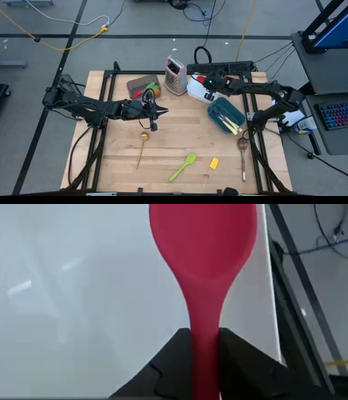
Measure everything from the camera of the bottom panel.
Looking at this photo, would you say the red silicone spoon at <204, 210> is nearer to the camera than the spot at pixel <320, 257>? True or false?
true
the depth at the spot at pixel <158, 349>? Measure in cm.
roughly 18.7 centimeters
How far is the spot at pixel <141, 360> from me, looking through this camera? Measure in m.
roughly 0.181 meters
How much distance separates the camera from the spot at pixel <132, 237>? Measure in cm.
roughly 18.8 centimeters
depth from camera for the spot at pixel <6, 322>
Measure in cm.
roughly 15.1 centimeters
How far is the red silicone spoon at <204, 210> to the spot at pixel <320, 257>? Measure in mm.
roughly 1734 millimeters
